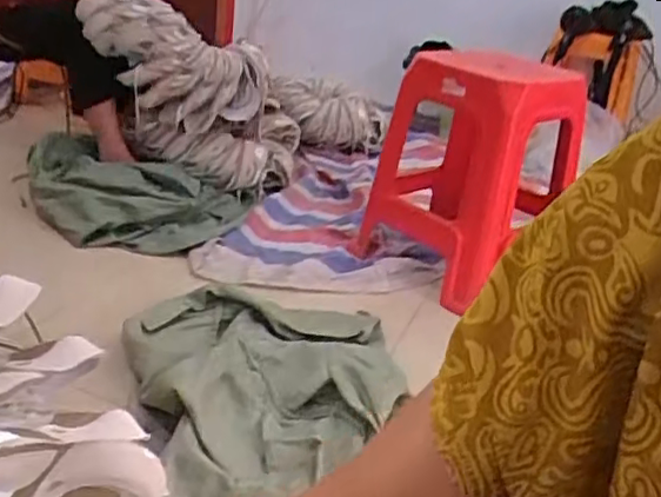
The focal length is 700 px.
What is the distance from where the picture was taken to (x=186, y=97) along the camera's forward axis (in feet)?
5.553

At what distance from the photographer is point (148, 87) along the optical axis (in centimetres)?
162.5

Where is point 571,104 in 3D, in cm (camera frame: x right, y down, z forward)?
(49.5, -29.7, 144.1)

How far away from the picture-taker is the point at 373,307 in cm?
142.9

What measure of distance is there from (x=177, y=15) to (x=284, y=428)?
94.3 cm

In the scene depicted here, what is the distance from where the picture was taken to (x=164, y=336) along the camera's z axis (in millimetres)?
1239

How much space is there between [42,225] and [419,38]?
1.483m

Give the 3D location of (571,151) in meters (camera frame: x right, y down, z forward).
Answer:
(0.515, -0.208, 1.497)

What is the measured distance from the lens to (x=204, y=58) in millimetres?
1661

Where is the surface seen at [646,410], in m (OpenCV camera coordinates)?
(0.101, 0.052, 0.224)

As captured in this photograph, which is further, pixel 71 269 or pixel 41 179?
pixel 41 179

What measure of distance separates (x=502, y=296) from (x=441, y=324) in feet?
3.922

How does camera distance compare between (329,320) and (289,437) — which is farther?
(329,320)

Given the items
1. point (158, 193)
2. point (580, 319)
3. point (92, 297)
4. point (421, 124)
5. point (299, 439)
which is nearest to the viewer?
point (580, 319)

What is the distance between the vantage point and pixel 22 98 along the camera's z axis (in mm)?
2328

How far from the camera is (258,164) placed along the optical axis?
1.838 meters

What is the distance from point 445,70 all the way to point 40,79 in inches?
55.55

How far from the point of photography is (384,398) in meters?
1.071

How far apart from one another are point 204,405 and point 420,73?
85.1 cm

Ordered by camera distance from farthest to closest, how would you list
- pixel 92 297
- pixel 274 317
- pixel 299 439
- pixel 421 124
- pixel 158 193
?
pixel 421 124 > pixel 158 193 > pixel 92 297 > pixel 274 317 > pixel 299 439

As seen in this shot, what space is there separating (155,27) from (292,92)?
585mm

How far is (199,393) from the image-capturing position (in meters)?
1.052
